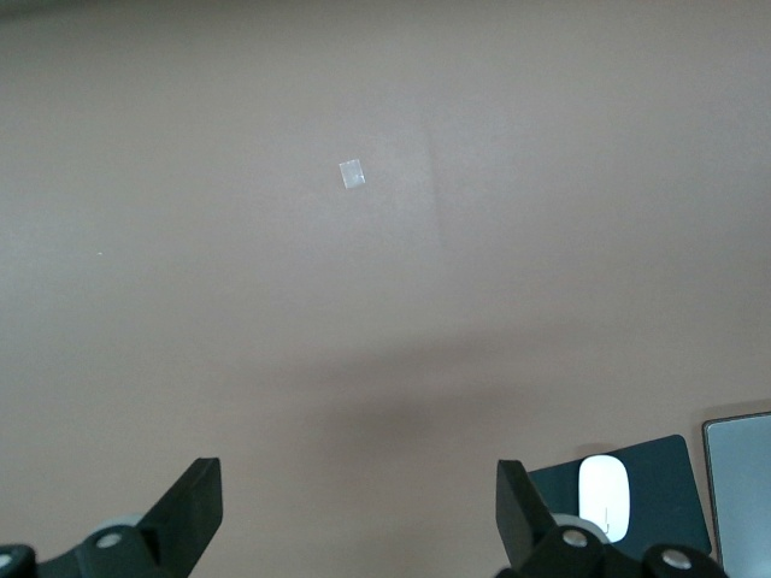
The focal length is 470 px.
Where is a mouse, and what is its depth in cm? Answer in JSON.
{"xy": [604, 478], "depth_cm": 55.9}
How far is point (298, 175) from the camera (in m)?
0.551
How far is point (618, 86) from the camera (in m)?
0.524
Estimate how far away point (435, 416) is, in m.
0.575
